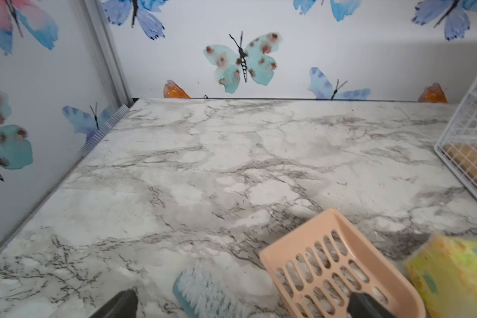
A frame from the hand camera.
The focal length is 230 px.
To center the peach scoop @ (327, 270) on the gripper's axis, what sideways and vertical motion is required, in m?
0.073 right and 0.066 down
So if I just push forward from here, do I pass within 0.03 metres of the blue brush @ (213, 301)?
Nope.
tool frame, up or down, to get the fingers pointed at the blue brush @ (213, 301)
down
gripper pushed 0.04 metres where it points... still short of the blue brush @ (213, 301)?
Yep.
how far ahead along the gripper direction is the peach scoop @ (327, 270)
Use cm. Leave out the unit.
7.5
